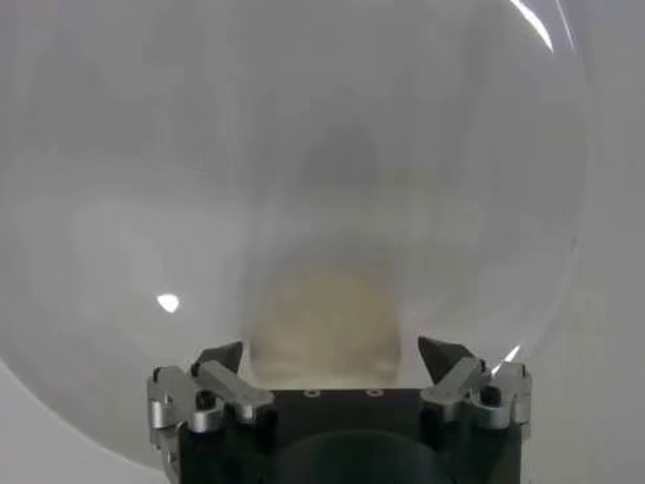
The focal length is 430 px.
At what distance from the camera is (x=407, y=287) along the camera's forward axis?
0.239 metres

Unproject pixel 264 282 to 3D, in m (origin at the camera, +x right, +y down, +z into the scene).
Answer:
(-0.030, 0.021, 0.225)

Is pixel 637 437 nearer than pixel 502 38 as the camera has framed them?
No

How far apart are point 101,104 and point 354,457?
18.1cm

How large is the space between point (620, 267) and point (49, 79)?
330mm

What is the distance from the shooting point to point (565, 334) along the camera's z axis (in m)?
0.268

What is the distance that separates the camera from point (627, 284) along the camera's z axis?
10.84 inches

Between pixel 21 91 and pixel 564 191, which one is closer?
pixel 21 91

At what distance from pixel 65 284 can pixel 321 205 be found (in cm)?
13.1

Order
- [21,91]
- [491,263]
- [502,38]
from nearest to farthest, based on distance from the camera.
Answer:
[21,91], [502,38], [491,263]

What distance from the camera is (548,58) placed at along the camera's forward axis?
0.224 meters

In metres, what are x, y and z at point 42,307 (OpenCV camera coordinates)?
(-0.134, 0.031, 0.202)

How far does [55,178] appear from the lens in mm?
194

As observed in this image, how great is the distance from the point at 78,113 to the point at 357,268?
15.3cm

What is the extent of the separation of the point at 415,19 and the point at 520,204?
114mm

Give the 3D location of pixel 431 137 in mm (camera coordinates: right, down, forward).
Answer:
(57, -55, 231)

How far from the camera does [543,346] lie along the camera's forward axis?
0.863ft

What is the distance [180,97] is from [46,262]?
10.0 centimetres

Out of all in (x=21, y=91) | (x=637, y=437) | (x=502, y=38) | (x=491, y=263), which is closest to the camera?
(x=21, y=91)

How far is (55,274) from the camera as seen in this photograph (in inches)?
7.94

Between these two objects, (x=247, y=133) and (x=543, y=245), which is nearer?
(x=247, y=133)

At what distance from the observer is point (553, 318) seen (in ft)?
0.854

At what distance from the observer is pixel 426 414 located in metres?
0.153
